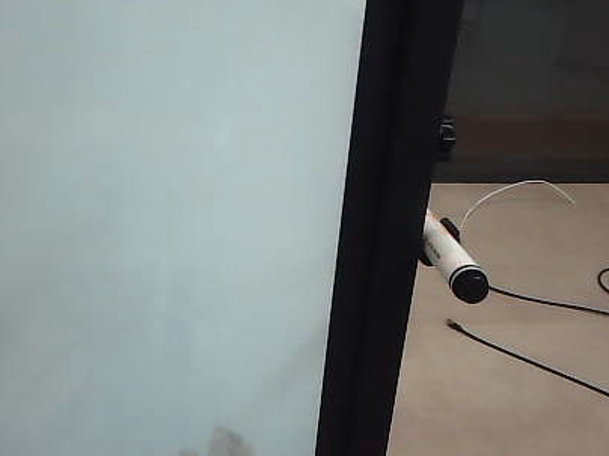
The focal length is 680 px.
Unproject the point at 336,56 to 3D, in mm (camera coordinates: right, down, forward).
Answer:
(14, -73, 290)

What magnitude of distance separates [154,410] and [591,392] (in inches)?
56.15

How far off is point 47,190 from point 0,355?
9.6 cm

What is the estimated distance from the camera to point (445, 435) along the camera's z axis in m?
1.41

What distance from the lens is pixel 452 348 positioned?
66.15 inches

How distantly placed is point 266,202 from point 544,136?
2500 millimetres

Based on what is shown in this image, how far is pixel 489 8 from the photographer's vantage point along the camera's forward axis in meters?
2.37

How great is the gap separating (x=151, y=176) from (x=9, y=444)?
175 millimetres

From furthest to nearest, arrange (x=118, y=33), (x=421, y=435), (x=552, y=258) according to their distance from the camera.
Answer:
(x=552, y=258) → (x=421, y=435) → (x=118, y=33)

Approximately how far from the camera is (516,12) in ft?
7.84

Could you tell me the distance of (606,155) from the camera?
8.792ft

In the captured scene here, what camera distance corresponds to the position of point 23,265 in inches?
12.53

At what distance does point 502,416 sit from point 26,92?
138.4 cm

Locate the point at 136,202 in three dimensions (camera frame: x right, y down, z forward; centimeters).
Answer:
(-7.7, -1.2, 31.1)

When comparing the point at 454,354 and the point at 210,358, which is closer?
the point at 210,358

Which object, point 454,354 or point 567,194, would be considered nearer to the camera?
point 454,354

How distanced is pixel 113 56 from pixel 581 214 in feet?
7.88

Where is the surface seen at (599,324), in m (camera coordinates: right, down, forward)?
(0.756, 0.247, 1.818)

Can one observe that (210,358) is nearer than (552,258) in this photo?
Yes

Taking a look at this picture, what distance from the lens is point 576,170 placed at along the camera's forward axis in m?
2.69

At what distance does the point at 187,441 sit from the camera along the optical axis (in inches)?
14.87

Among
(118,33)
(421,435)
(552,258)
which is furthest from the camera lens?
(552,258)

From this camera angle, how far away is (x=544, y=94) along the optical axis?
2541 millimetres
